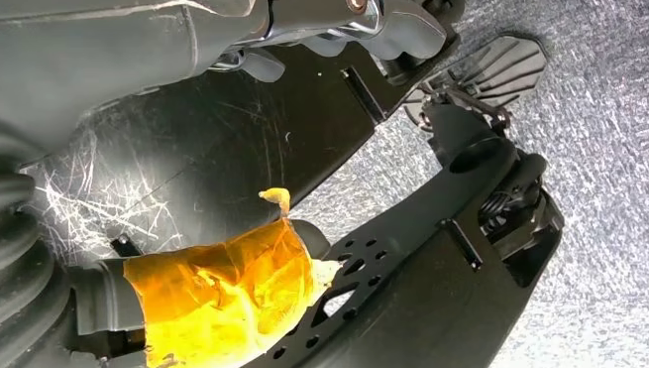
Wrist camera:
(1) How far into the scene is the spot at column 565, row 95, counting from the camera? Report lengths in cm. Round it.
Solution: 62 cm.
(2) What's the camera's distance to the spot at column 160, row 133? Report lengths in cm. Round it.
Solution: 19 cm.
(3) Tell me the distance from the camera to the spot at column 336, row 328. Report lengths in cm. Round it.
Solution: 25 cm.
(4) Report the point-to-point distance between the spot at column 336, row 328 and the spot at column 157, row 135. Report lengths in cm. Round it.
Solution: 14 cm.
